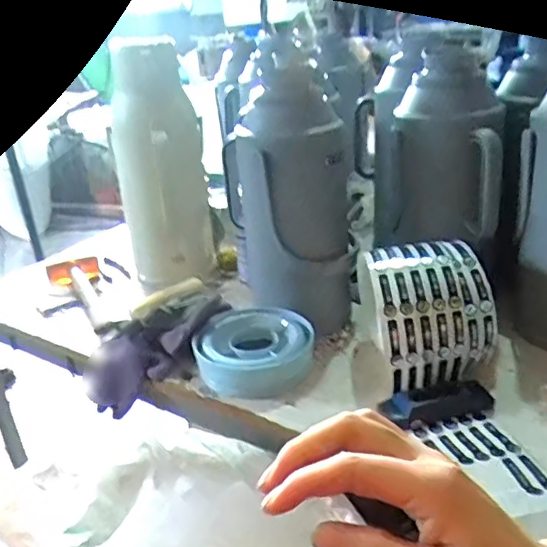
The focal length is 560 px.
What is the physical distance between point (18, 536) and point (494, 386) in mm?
855

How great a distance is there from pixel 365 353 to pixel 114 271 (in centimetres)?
54.9

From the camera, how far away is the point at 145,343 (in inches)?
30.10

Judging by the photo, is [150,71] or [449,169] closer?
[449,169]

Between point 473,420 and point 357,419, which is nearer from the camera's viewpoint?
point 357,419

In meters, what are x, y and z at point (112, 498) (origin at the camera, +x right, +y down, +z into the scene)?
(-0.173, 0.241, 0.600)

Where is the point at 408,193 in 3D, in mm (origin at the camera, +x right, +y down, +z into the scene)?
(201, -118, 828)

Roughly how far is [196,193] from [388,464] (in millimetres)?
768

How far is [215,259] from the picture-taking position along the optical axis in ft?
3.368

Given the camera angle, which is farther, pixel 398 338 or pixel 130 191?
pixel 130 191

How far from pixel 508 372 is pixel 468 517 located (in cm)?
47.4

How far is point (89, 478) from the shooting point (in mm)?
949

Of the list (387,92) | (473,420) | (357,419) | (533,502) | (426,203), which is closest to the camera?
(357,419)

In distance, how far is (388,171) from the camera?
2.829 ft

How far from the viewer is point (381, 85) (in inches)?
38.49

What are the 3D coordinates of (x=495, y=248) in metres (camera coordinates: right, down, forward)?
(0.315, -0.036, 0.791)

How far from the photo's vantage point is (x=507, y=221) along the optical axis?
754 mm

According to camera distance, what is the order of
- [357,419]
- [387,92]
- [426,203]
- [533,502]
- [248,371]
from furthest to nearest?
[387,92], [426,203], [248,371], [533,502], [357,419]

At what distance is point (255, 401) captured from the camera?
67.9 cm

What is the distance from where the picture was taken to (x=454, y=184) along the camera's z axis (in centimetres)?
74.6

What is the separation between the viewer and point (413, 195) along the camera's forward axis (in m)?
0.822

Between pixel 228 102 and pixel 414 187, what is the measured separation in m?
0.582

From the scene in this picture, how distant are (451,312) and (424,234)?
0.785ft
